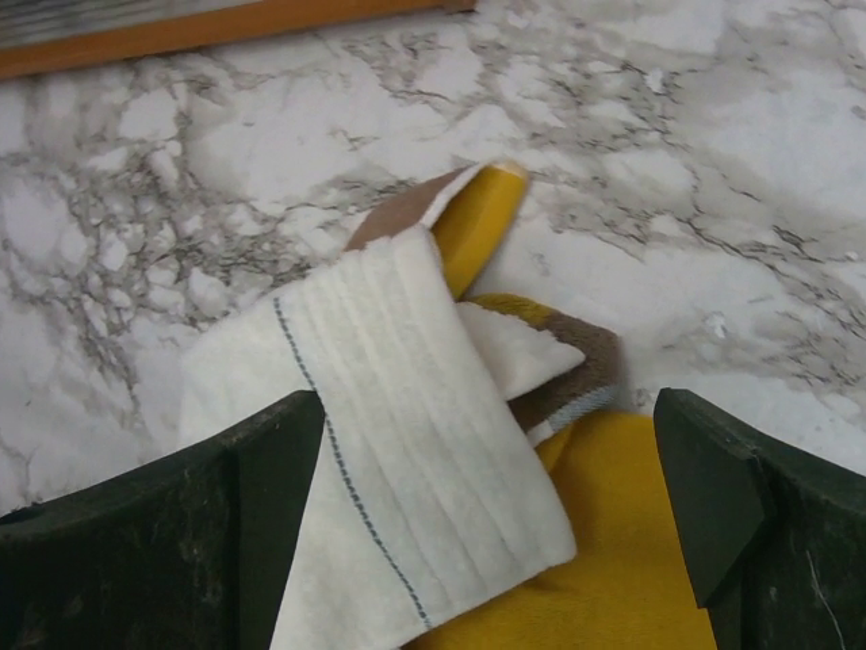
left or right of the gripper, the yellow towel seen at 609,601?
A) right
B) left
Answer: A)
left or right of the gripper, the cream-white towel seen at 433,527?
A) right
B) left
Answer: B)
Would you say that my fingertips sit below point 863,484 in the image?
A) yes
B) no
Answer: B)
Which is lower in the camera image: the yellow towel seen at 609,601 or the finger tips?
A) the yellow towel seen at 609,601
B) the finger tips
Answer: A)
